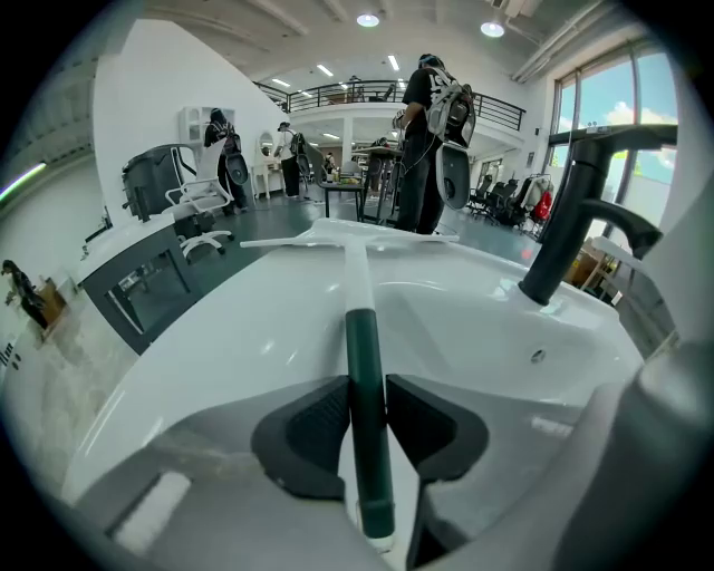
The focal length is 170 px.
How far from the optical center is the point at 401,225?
1.229 meters

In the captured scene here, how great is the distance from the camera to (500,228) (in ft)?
9.135

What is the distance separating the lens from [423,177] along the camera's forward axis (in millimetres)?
997

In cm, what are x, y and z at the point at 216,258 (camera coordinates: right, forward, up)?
(-109.4, 103.2, 23.5)

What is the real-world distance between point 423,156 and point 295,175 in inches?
114.97

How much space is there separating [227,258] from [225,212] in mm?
1713

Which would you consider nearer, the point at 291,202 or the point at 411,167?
the point at 411,167

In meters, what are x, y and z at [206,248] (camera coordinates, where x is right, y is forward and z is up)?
(-1.361, 1.150, 0.363)

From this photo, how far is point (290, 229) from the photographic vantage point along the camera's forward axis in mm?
1544

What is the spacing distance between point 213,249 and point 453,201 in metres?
1.921

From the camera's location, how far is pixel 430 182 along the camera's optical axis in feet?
3.446

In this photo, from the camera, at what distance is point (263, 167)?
2.722m

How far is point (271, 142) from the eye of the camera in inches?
110.83

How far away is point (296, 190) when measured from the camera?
3.031 metres

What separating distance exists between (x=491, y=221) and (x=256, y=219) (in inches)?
174.41

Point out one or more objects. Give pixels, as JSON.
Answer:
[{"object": "white office chair", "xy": [202, 206]}, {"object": "dark railing", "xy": [335, 92]}, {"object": "plain white wall", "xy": [155, 102]}]

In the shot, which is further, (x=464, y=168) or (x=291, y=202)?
(x=291, y=202)
